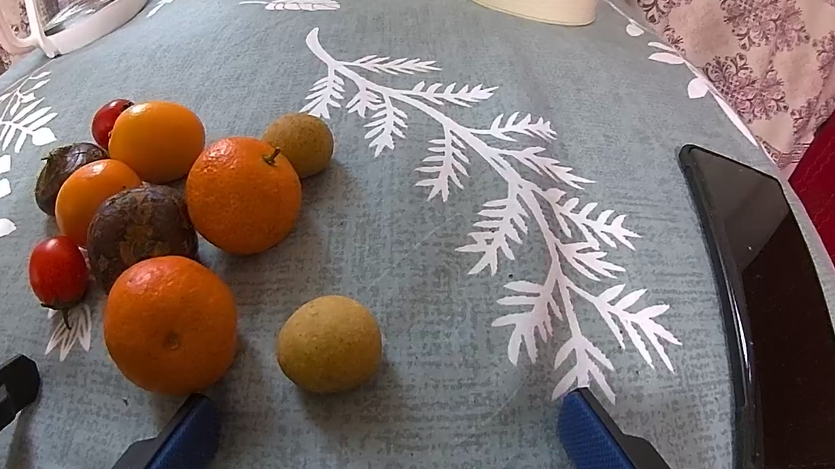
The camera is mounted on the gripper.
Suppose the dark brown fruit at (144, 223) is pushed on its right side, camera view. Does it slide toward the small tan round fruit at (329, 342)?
no
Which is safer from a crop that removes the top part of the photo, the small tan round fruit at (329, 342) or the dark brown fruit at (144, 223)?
the small tan round fruit
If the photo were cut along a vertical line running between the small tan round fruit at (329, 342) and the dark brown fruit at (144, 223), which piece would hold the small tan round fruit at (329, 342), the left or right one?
right
